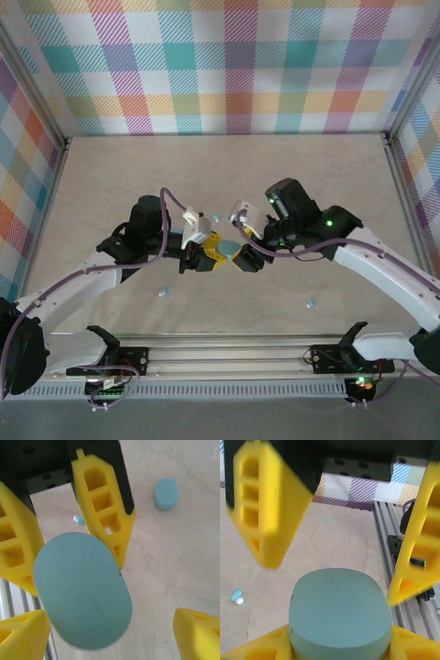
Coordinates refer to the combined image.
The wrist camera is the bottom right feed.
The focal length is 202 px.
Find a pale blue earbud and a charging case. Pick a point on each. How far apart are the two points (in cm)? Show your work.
Pale blue earbud: at (237, 597), depth ≈ 33.2 cm
Charging case: at (339, 612), depth ≈ 7.0 cm
Gap in the image plane ≈ 17.3 cm
Depth gap = 33.2 - 7.0 = 26.2 cm
Straight-line distance = sqrt(gap in the image plane^2 + depth gap^2) = sqrt(17.3^2 + 26.2^2) = 31.4 cm
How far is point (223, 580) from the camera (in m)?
0.363
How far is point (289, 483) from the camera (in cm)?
11.2
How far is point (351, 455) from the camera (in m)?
0.120
